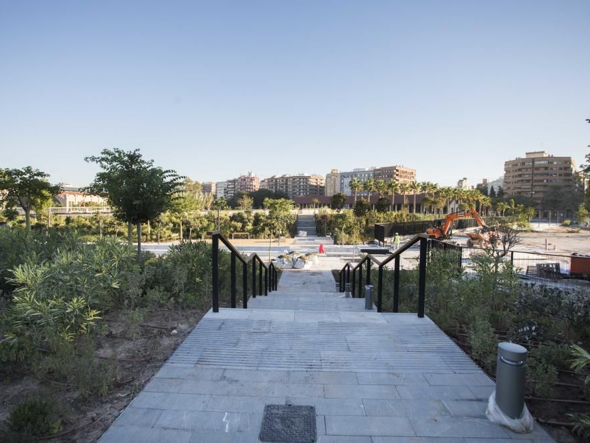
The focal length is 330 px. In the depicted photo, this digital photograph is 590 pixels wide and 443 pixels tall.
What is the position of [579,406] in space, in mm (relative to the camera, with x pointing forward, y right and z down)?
(2855, 2334, 1527)

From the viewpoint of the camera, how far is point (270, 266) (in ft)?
33.5

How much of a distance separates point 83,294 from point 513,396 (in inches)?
170

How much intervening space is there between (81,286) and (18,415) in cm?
183

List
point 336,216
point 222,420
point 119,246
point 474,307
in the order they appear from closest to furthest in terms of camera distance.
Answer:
point 222,420 < point 474,307 < point 119,246 < point 336,216

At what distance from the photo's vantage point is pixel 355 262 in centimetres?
1951

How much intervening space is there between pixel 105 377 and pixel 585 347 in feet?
17.0

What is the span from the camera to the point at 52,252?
587 centimetres

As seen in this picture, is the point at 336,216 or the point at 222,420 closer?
the point at 222,420

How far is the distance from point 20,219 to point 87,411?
36914mm

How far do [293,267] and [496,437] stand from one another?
1447cm

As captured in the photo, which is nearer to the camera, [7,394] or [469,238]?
[7,394]

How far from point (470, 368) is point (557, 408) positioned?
731 mm

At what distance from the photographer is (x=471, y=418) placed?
2.66 meters

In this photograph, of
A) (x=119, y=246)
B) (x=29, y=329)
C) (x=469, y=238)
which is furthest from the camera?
(x=469, y=238)

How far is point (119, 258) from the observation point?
5.29m

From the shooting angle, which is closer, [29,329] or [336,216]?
[29,329]

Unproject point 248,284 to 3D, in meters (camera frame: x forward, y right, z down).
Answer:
(9.19, -1.30, 1.75)

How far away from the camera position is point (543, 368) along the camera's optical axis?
318 centimetres

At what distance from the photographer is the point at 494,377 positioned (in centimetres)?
336

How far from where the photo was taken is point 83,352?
3335mm

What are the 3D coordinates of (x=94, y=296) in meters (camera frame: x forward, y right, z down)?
(4.14, -2.55, 0.96)

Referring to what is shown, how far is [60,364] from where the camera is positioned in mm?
3010
